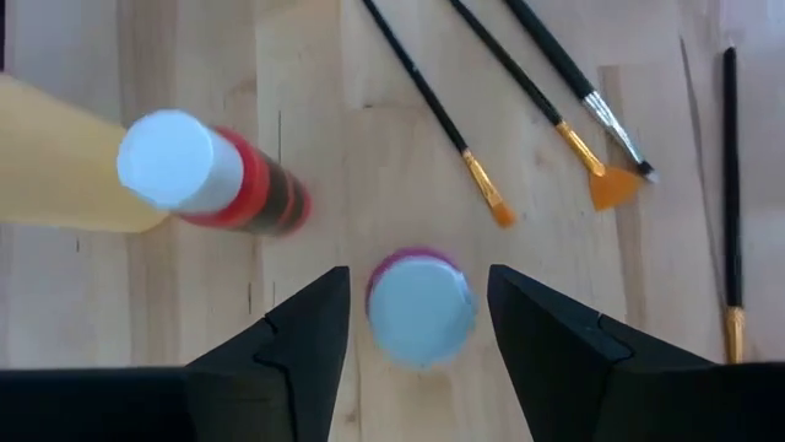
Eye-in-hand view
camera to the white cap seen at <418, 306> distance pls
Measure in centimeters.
10.0 centimeters.
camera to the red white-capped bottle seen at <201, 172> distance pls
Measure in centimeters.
10.7 centimeters.
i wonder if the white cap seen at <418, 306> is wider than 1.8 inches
Nope.
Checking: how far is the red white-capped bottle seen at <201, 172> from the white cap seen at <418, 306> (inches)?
2.7 inches.
